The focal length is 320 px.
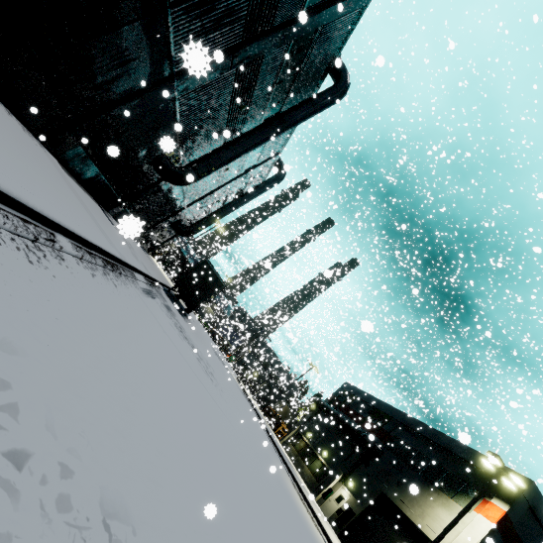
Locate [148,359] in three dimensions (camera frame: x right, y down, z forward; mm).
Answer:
(-2421, 1744, 6163)

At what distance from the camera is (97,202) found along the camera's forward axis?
1601 centimetres

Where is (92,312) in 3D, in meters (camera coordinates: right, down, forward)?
(-2.79, 0.66, 4.94)

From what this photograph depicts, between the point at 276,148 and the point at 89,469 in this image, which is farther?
the point at 276,148

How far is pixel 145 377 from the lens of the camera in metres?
5.22

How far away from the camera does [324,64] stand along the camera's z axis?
18.6 meters

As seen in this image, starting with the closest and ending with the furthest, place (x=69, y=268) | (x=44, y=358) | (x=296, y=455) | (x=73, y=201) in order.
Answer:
(x=44, y=358) < (x=69, y=268) < (x=73, y=201) < (x=296, y=455)

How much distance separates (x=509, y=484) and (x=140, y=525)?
75.8 feet

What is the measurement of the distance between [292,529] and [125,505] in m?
8.44

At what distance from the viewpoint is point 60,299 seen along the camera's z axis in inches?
159

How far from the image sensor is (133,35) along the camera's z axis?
30.2ft

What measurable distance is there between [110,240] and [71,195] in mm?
1932

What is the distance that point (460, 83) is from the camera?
33.1 ft

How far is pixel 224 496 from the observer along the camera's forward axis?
4.87 meters

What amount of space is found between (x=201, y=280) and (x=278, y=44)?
1572cm

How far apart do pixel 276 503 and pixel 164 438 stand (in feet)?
22.2

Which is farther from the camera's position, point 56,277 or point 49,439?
point 56,277

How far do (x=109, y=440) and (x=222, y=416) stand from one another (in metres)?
7.97

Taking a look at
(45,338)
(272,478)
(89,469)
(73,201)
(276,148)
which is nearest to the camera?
(89,469)

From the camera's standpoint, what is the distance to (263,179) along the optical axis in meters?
36.2

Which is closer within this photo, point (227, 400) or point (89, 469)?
point (89, 469)

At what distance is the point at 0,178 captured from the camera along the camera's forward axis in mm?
3910

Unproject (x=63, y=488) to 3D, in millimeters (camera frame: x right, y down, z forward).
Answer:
(-1335, 1399, 1974)
